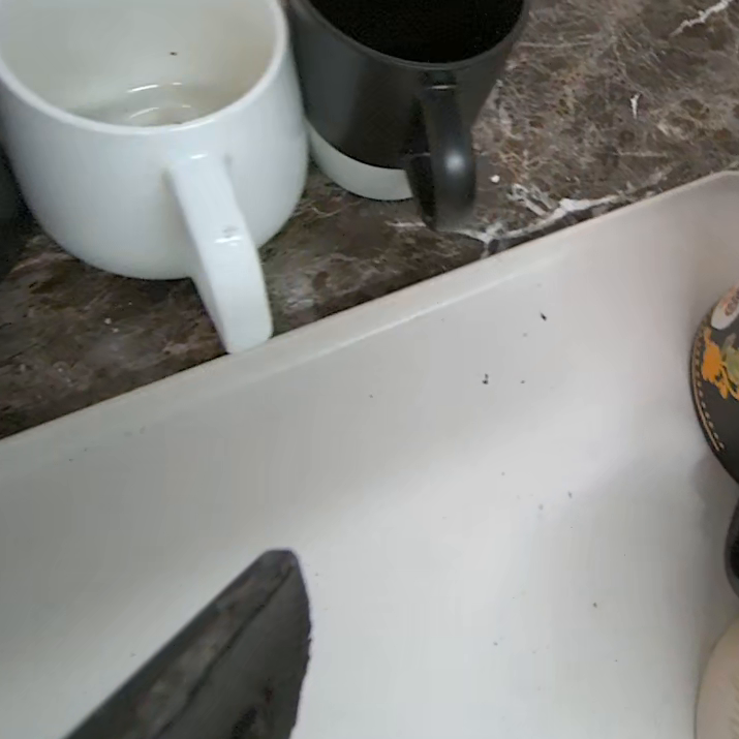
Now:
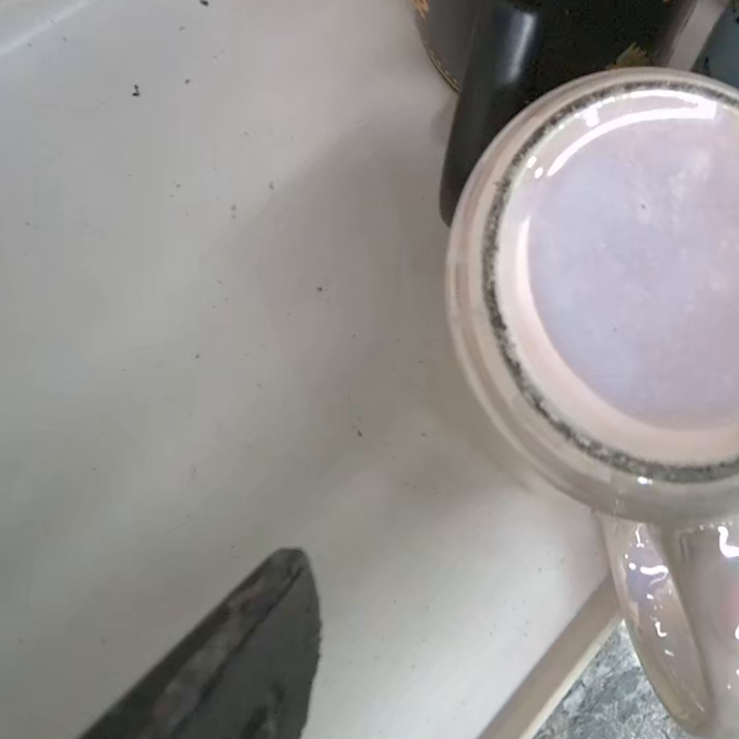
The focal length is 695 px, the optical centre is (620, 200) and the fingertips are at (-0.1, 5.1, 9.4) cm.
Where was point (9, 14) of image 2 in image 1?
[417, 295]
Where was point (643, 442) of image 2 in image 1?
out of view
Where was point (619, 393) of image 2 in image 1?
out of view
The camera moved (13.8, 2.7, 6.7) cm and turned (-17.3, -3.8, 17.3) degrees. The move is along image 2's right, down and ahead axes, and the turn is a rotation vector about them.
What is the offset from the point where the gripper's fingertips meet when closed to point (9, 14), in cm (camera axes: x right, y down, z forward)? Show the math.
Match in image 1: (417, 295)
Lens distortion: small
Without the rotation = (417, 295) rotated by (17.3, 3.8, -17.3) degrees = (472, 135)
Disparity in x = 472 - 9 = 463 px
Pixels from centre = 472 - 620 = -148 px
Depth = (focal length * move right - pixels from centre * move ahead) / disparity = (695 * 13.8 - (-148) * 6.7) / 463 = (9591 - (-991.6)) / 463 = 10582.6 / 463 = 22.9 cm
Right of the camera: about -20.2 cm
Down from the camera: about -5.8 cm
Offset = (right, down, depth) - fingertips = (-20.2, -5.8, 22.9) - (-0.1, 5.1, 9.4) = (-20.1, -10.9, 13.5) cm
Between the fingers? no
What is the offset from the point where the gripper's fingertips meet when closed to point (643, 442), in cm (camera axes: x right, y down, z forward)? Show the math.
Match in image 1: out of view, so can't triangulate
Estimated depth: about 11.9 cm
Right of the camera: about 0.4 cm
Down from the camera: about 3.9 cm
Offset = (right, down, depth) - fingertips = (0.4, 3.9, 11.9) - (-0.1, 5.1, 9.4) = (0.5, -1.2, 2.5) cm
Between the fingers? no
